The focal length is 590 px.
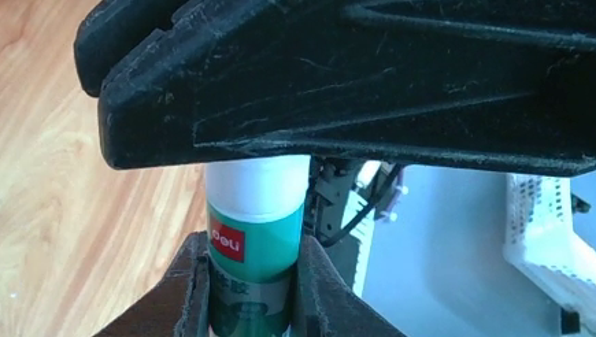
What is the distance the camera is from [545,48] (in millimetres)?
95

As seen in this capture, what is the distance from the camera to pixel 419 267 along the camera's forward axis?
661mm

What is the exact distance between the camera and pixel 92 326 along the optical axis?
39.6cm

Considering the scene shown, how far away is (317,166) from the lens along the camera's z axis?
588 mm

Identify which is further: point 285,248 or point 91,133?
point 91,133

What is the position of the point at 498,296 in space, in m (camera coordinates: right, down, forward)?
(0.248, 0.160, 0.752)

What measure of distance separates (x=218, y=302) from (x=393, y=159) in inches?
2.02

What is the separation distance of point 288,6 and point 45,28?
43.3 cm

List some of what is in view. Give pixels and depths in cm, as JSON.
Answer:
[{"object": "green-and-white glue stick", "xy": [255, 252], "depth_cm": 11.2}]

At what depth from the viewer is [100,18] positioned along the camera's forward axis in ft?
0.268

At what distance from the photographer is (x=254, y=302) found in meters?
0.121

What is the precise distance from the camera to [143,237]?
446 millimetres

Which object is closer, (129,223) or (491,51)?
(491,51)

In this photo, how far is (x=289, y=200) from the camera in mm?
108

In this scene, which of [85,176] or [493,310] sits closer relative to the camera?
[85,176]

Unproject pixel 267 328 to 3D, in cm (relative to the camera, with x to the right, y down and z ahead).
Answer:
(-0.7, 3.4, 12.6)

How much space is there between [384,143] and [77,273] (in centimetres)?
35.8

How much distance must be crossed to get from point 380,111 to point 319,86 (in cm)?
1.4
